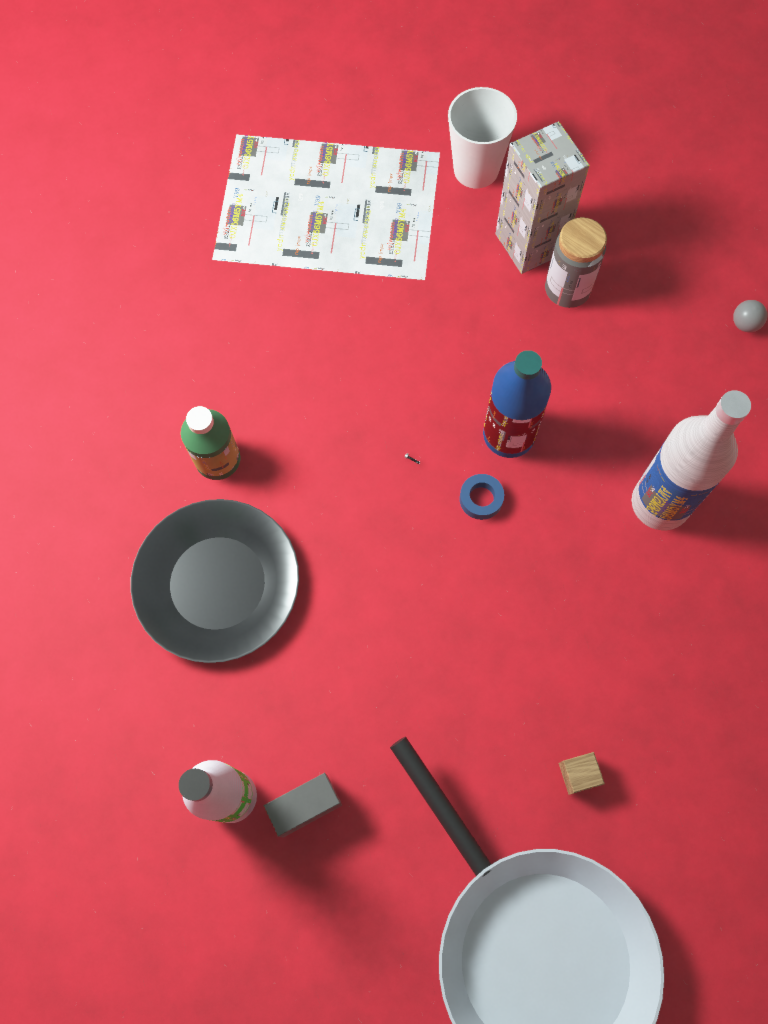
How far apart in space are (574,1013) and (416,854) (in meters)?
0.237

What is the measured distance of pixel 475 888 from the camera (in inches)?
44.46

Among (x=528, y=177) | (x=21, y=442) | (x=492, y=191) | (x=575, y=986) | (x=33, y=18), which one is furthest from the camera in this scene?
(x=33, y=18)

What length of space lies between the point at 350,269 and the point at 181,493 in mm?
391

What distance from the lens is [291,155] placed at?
4.839 feet

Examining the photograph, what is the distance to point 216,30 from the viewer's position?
5.078ft

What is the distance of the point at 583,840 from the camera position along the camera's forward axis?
3.858 ft

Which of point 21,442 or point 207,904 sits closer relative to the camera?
point 207,904

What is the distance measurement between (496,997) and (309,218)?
102.4cm

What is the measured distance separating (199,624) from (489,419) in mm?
437

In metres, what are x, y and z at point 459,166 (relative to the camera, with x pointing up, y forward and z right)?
(0.479, 1.418, 0.105)

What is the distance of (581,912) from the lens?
1.148 meters

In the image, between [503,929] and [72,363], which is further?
[72,363]

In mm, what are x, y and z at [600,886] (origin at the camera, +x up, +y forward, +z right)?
(-418, 1142, 242)

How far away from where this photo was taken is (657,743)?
1.209 meters

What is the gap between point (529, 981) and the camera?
3.695 ft

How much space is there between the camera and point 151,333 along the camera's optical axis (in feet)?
4.553
